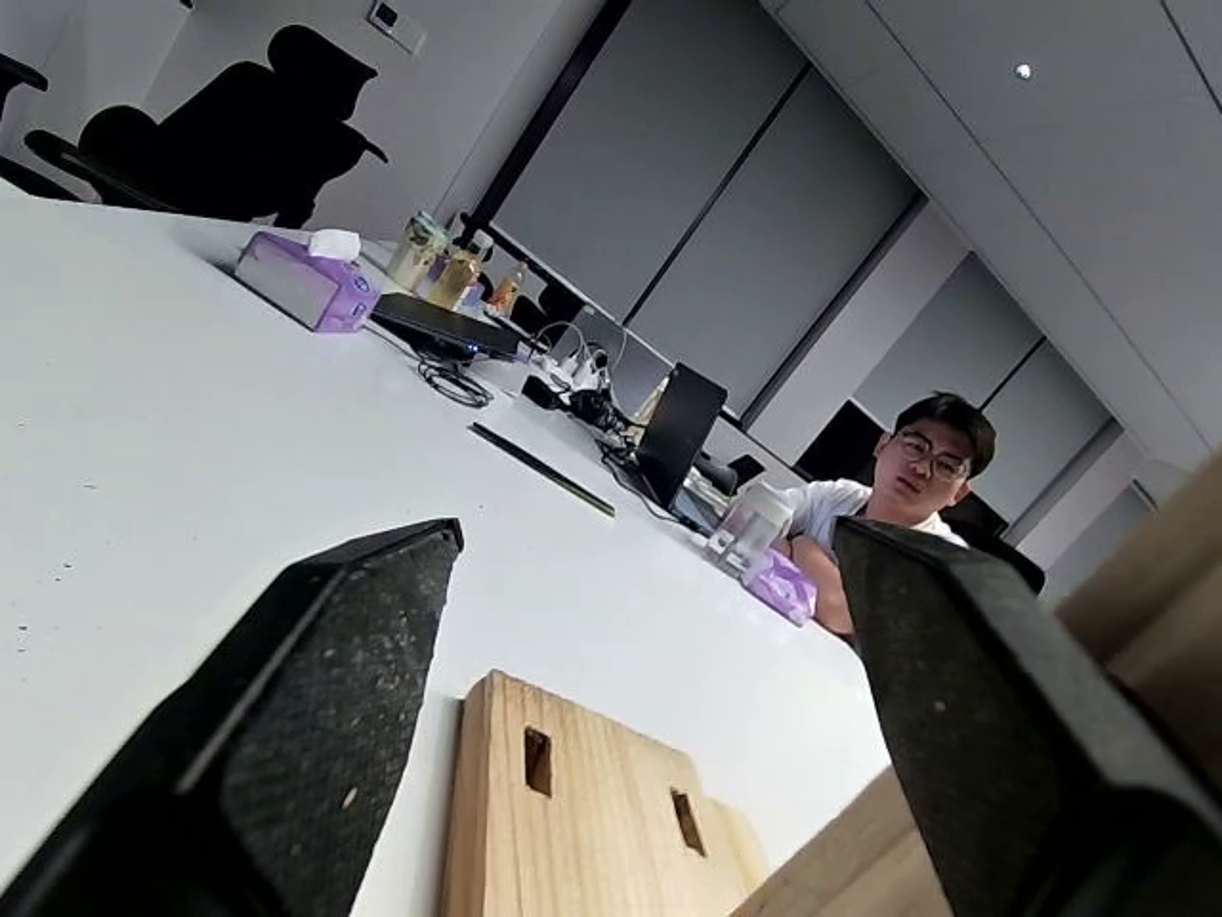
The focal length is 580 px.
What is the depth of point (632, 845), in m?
0.24
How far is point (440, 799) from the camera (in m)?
0.23
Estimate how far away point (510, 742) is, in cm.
25.1
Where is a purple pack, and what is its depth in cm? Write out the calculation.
Pixel: (778, 583)
Endpoints: (754, 565), (814, 608)
Size in pixels = sqrt((814 - 754)^2 + (608 - 565)^2) = 74 px
True size ≈ 12.2 cm
Distance from the camera = focal length * true size / size in pixels = 580 * 12.2 / 74 = 95.6 cm
